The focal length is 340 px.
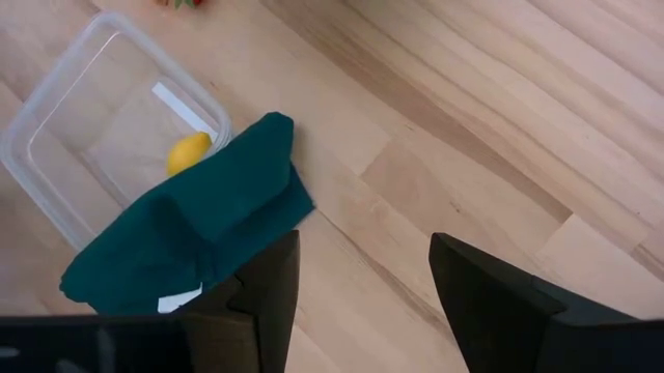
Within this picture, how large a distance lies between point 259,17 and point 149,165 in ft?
0.611

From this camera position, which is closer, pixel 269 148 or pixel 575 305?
pixel 575 305

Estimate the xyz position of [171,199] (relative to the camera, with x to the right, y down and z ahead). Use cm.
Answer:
(-11.1, 0.7, 23.5)

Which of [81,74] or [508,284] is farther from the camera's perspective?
[81,74]

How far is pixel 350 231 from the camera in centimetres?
30.4

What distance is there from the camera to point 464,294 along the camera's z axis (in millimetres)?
87

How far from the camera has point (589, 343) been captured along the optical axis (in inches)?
2.03

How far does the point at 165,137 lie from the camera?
34.2 cm

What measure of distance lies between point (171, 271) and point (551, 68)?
1.181 feet

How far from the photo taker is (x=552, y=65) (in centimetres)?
28.1

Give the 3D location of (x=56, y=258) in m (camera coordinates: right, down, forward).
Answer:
(-0.292, 0.073, 0.357)

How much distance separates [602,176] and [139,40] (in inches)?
16.00

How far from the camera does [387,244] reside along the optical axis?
0.974 ft

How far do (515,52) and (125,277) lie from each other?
36.8 centimetres

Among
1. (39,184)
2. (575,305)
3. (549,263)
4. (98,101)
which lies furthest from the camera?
(98,101)

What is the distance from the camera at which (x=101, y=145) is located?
0.355 meters

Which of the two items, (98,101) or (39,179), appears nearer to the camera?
(39,179)

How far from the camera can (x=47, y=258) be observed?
359 millimetres

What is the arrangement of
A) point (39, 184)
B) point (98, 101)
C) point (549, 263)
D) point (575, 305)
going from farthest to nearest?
1. point (98, 101)
2. point (39, 184)
3. point (549, 263)
4. point (575, 305)

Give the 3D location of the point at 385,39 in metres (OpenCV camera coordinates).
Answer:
(0.050, -0.138, 0.310)

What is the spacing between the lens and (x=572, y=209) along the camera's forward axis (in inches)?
10.72

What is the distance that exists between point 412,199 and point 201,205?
6.78 inches

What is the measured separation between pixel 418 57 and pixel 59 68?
0.321 metres
